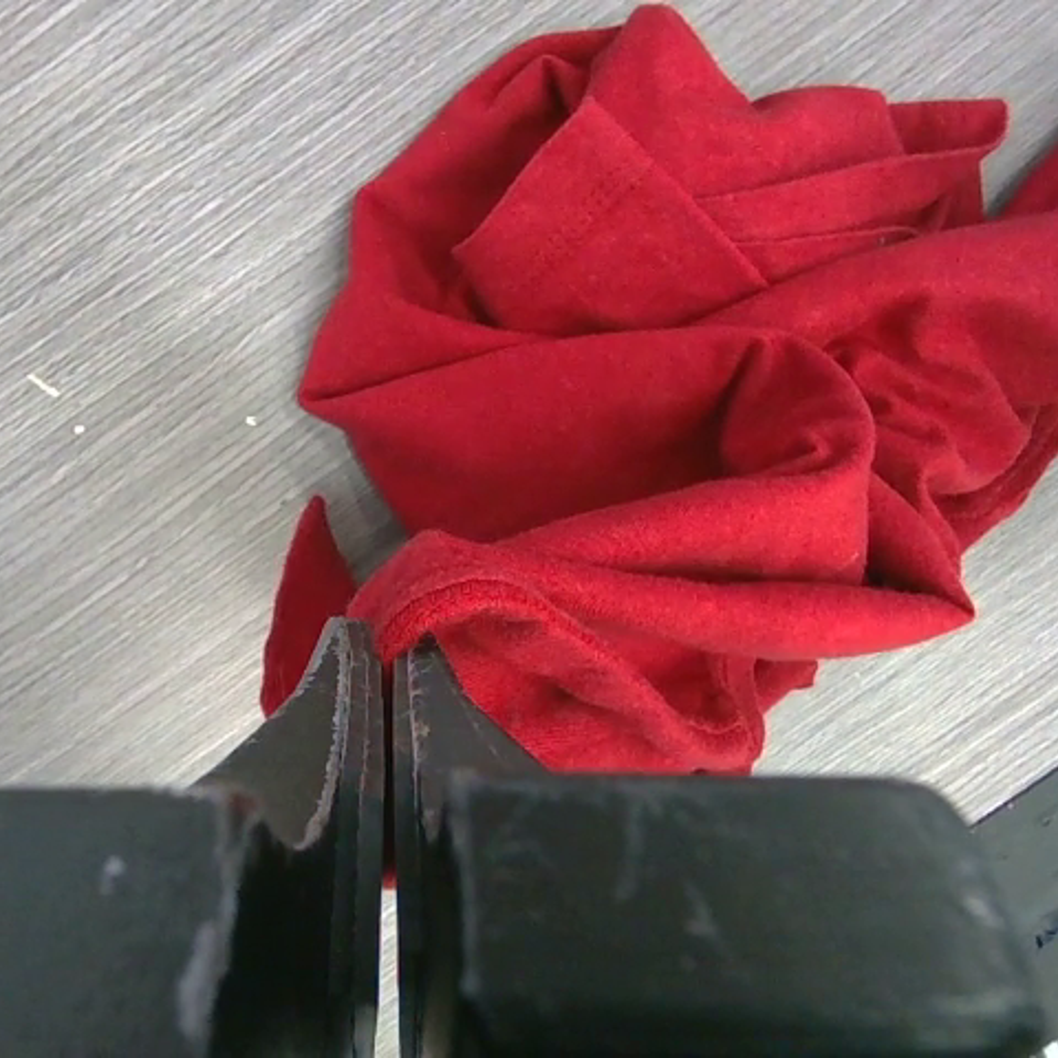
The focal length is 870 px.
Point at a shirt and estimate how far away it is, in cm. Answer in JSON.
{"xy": [691, 419], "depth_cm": 25.9}
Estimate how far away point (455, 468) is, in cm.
27.1
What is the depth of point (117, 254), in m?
0.275
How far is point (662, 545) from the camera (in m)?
0.194
